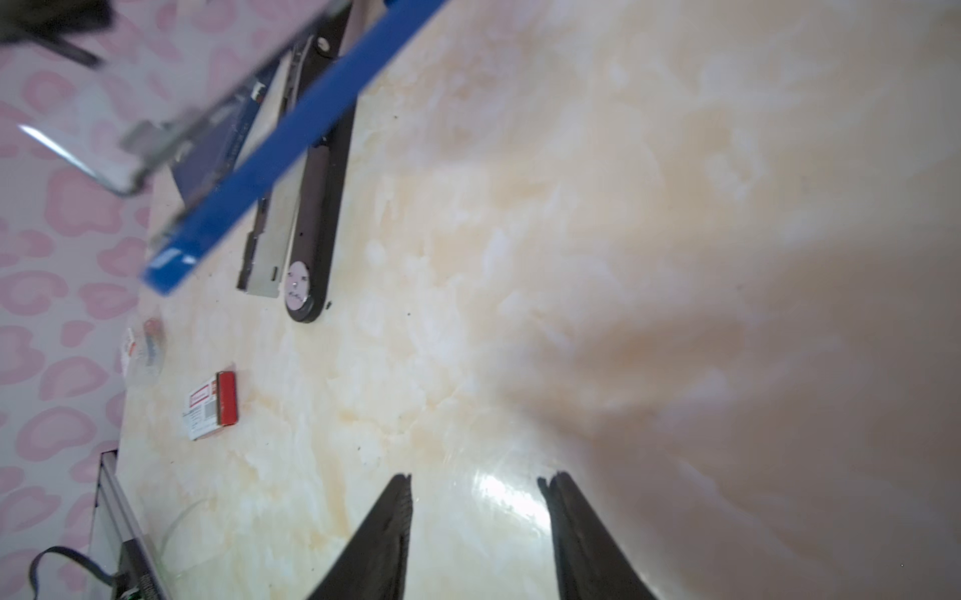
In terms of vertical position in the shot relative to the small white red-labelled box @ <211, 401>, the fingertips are further down.
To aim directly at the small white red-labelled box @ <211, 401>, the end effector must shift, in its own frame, down.
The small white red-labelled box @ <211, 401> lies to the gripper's left.
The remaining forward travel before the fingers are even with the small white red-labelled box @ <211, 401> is 6 inches.
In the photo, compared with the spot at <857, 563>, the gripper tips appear higher.
